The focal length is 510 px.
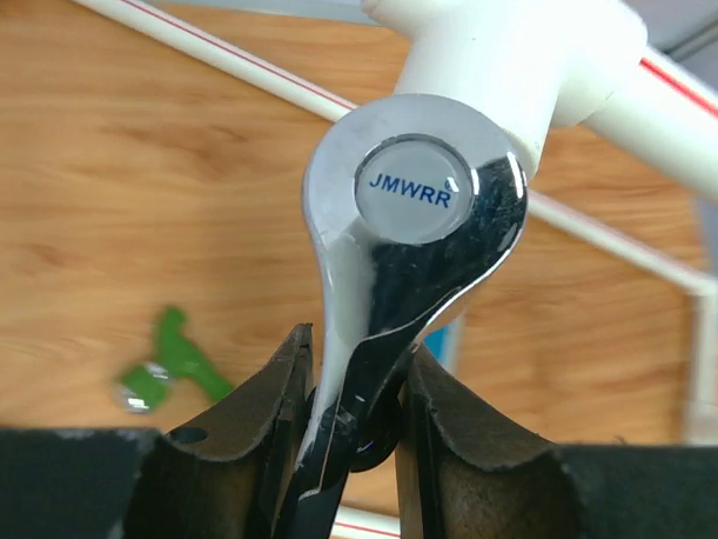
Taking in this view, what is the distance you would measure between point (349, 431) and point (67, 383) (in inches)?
15.42

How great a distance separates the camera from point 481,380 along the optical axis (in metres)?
0.55

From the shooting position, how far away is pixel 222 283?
18.29 inches

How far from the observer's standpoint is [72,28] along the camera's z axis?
45.5 cm

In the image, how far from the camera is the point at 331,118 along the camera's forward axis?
1.735 ft

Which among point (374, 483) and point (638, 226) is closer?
point (374, 483)

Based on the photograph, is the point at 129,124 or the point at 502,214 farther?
the point at 129,124

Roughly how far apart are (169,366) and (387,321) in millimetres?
377

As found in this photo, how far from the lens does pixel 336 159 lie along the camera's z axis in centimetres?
9.7

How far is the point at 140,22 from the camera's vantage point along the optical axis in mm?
466

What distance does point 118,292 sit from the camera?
16.97 inches

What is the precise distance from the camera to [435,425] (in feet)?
0.26

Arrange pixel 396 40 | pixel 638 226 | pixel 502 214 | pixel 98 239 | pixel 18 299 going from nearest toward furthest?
pixel 502 214 < pixel 18 299 < pixel 98 239 < pixel 396 40 < pixel 638 226

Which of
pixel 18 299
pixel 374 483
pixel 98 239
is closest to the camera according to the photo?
pixel 18 299

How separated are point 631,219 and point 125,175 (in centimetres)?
61.5

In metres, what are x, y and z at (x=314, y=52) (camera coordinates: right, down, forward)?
(-0.048, -0.232, 0.543)

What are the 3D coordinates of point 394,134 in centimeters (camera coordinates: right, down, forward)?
(0.7, -2.6, 9.7)

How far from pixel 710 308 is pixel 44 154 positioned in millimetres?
790

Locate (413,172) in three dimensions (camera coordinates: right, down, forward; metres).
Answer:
(0.010, -0.018, 0.096)

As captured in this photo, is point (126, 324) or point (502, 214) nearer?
point (502, 214)

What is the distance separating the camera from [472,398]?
0.306 feet

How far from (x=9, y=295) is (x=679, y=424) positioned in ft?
2.47

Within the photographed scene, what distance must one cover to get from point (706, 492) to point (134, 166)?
1.606ft
